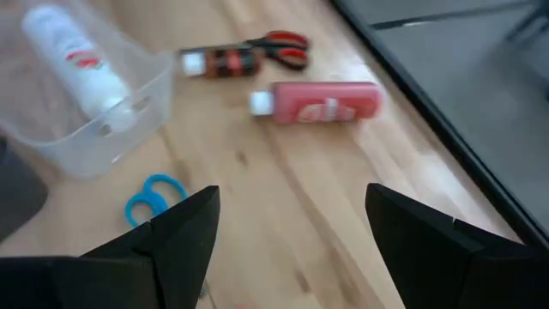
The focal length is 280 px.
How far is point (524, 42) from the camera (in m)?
2.213
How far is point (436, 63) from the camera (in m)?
1.810
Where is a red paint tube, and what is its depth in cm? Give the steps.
Location: (298, 102)
Edges: (316, 82), (316, 121)
Size in pixels = 121 - 82 = 39 px
Physical size ≈ 4.7 cm
Distance from the camera = focal length · physical size / size in pixels = 280 · 4.7 / 39 = 33.7 cm
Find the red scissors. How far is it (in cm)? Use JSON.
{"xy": [285, 45], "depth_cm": 41.6}
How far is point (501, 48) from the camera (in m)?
2.092
